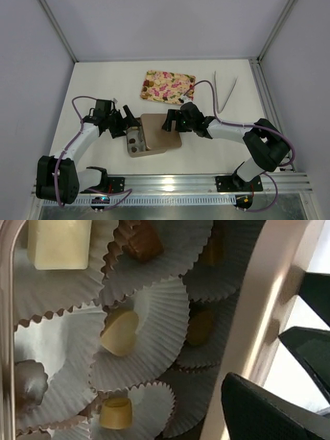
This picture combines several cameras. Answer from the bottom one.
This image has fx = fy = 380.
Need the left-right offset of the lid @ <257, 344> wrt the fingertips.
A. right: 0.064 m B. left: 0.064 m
A

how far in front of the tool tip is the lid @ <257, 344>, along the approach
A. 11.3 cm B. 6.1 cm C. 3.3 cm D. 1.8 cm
D

